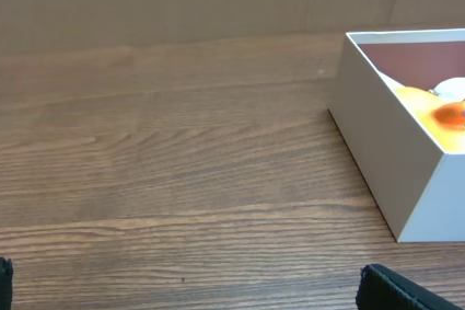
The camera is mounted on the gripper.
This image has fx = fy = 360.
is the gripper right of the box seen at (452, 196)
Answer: no
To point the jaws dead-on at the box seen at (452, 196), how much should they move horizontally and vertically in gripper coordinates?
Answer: 18.2 centimeters right; 6.3 centimeters down
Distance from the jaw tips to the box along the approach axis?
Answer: roughly 13.3 centimeters
